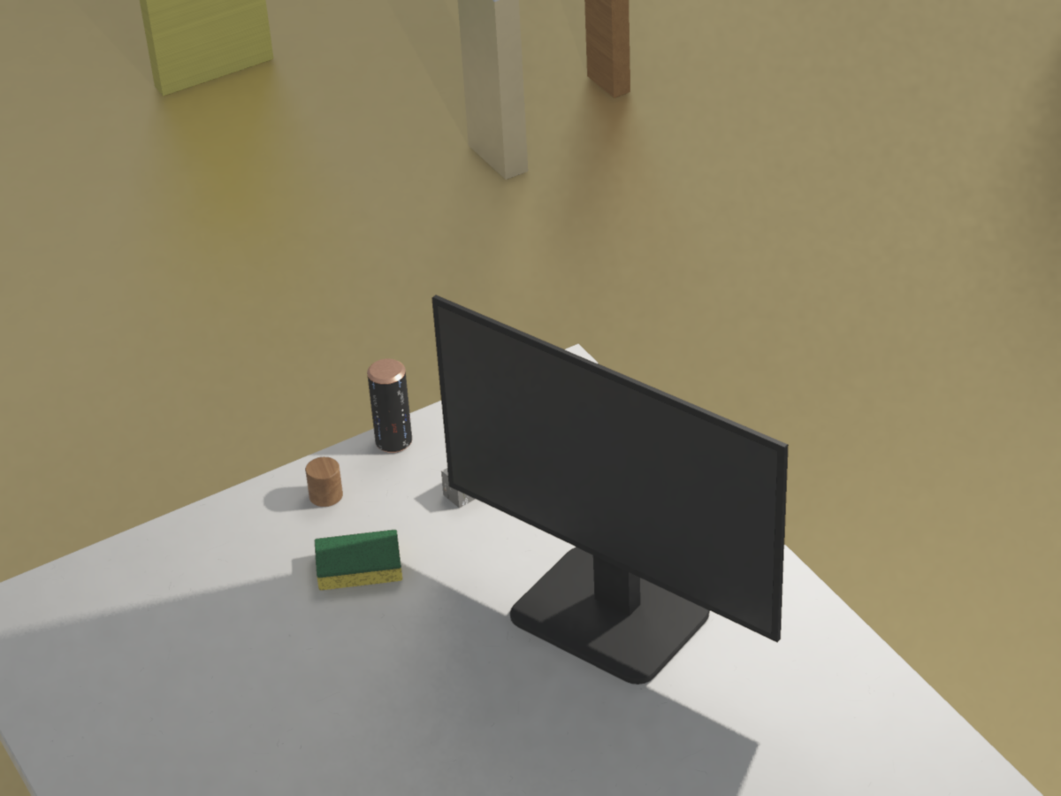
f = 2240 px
| the can @ (390, 405)–the monitor @ (614, 493) distance (metres) | 0.48 |
| the cylinder @ (324, 481) distance from lens (metres) | 3.04 |
| camera range to the can @ (390, 405) (metres) | 3.09 |
| camera depth of the monitor @ (614, 493) (metres) | 2.73 |
| the spot at pixel (668, 424)-to-spot at pixel (426, 394) depth gap (metres) | 1.94 |
